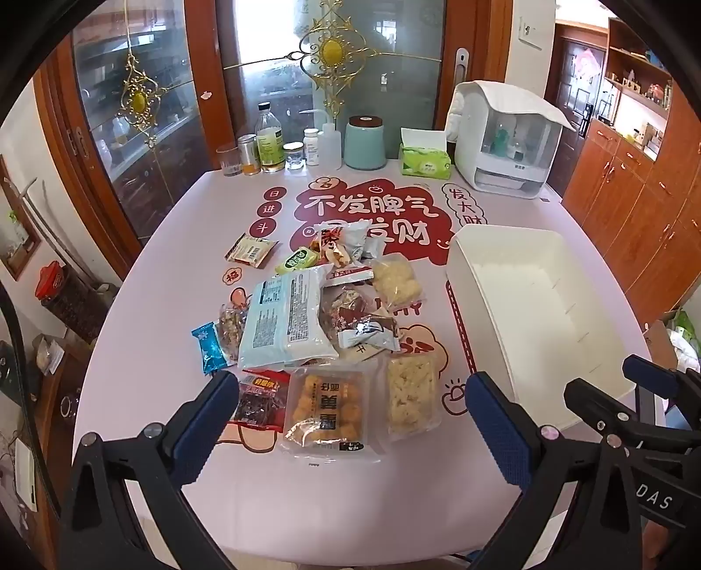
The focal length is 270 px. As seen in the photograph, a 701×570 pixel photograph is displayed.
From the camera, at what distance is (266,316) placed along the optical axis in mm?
332

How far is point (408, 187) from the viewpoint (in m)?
0.602

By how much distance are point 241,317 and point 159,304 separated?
7.63 inches

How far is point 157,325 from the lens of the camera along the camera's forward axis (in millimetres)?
364

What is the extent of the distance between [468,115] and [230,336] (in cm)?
71.0

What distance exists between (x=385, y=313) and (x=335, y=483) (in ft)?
0.755

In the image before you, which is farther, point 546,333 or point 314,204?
point 314,204

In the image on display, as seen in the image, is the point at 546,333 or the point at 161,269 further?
the point at 161,269

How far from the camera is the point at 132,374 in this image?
30.8cm

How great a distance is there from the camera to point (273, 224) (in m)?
0.511

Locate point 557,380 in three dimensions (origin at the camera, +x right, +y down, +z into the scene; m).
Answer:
(0.310, 0.124, 0.298)

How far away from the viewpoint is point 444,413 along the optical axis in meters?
0.290

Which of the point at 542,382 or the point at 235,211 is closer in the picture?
the point at 542,382

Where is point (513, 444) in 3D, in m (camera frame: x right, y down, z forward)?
(0.051, 0.046, 0.063)

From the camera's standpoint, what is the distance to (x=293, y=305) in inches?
13.08

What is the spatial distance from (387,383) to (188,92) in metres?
2.462

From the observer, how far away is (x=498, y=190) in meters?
0.601

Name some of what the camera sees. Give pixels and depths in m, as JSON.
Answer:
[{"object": "large pale blue packet", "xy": [288, 316], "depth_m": 0.325}, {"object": "green tissue box", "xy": [425, 159], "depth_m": 0.600}, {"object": "teal canister", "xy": [364, 143], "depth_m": 0.596}, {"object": "white empty bin", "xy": [525, 307], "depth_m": 0.380}, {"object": "white appliance", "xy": [503, 140], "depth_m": 0.492}]
